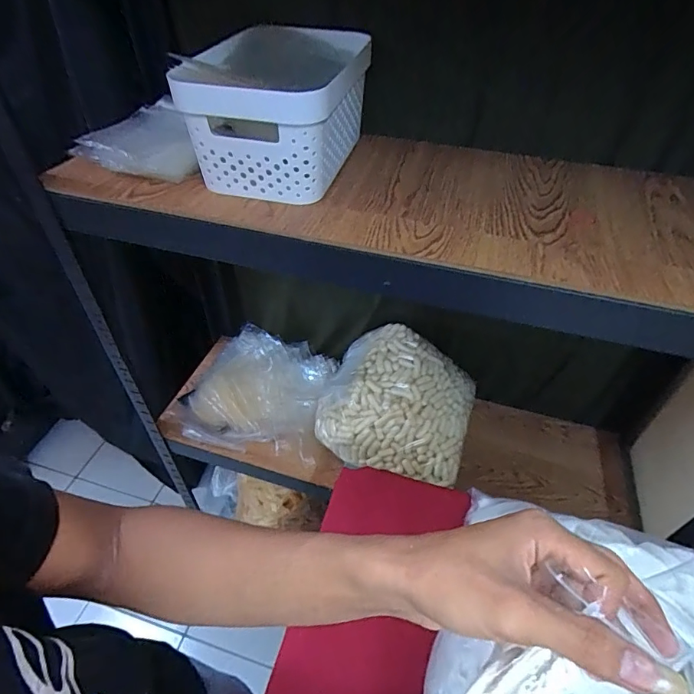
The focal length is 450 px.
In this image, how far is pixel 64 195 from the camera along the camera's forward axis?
517 mm

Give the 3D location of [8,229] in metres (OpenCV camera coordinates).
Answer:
(-0.783, -0.272, 1.033)

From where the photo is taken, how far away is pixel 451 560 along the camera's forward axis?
0.758 feet

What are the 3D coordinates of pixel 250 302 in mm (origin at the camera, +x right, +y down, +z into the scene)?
(-202, -93, 941)

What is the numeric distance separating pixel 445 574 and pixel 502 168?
55.1 centimetres

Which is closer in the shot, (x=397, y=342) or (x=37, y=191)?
(x=37, y=191)

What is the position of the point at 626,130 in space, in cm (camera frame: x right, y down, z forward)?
(36.8, -28.4, 58.8)

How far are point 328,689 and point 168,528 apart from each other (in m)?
0.265

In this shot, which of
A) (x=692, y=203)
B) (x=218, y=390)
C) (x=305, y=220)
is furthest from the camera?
(x=218, y=390)

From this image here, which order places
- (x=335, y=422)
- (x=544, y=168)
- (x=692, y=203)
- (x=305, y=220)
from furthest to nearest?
(x=335, y=422)
(x=544, y=168)
(x=692, y=203)
(x=305, y=220)

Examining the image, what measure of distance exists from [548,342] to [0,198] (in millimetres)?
1172

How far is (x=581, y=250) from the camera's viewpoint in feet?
1.540

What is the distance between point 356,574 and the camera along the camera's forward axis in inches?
9.95

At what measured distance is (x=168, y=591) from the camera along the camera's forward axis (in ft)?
0.997

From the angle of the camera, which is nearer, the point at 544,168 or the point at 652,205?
the point at 652,205

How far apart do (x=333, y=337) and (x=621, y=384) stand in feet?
1.874

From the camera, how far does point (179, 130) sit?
55.7 centimetres

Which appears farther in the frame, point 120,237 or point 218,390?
point 218,390

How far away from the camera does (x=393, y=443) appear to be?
71.8cm

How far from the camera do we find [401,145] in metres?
0.655

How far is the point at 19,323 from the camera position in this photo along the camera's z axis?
1.237 m

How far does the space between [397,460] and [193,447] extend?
0.409 metres

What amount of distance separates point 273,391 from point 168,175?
0.451 meters
